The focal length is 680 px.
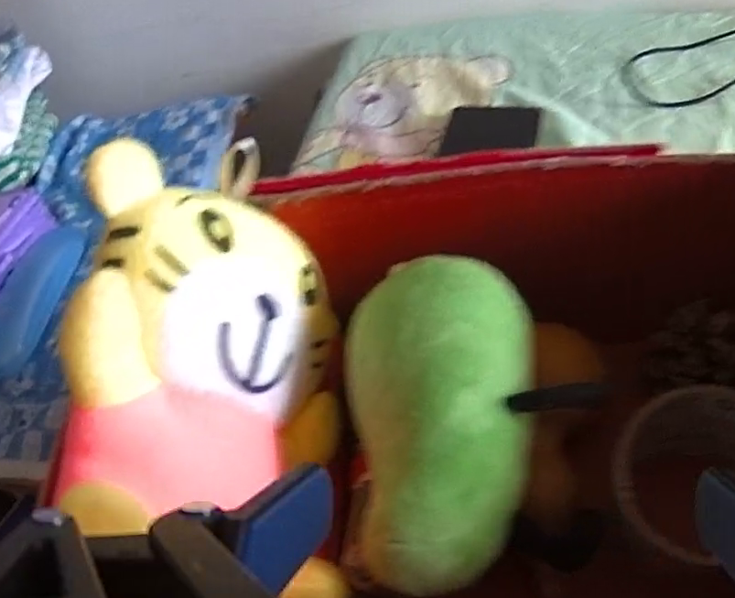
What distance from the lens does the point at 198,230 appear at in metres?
0.252

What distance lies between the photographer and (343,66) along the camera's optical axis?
0.630 meters

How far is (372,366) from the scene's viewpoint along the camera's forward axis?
0.251 metres

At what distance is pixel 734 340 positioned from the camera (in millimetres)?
294

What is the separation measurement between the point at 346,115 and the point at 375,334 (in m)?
0.355

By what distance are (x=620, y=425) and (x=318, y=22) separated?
20.95 inches

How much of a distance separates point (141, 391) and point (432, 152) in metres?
0.331

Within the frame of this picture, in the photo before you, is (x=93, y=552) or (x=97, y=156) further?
(x=97, y=156)

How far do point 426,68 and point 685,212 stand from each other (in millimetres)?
368

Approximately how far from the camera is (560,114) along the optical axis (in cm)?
50.2

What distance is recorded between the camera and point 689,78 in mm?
503

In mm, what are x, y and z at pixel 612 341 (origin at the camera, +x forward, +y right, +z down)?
(341, 127, 22)

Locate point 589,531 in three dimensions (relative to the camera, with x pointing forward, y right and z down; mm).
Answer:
(252, 86, 94)

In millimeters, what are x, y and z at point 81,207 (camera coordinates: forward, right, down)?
(612, -278, -86)

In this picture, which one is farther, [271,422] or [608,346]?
[608,346]

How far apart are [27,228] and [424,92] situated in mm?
364

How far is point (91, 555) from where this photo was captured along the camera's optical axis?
9.0 centimetres

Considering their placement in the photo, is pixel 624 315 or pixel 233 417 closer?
pixel 233 417

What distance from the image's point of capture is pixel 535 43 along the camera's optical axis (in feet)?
1.912

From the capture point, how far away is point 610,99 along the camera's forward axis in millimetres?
504

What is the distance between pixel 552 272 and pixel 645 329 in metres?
0.064

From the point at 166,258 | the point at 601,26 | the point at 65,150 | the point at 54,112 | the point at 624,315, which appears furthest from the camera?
the point at 54,112

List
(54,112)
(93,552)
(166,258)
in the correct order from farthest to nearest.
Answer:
(54,112) → (166,258) → (93,552)
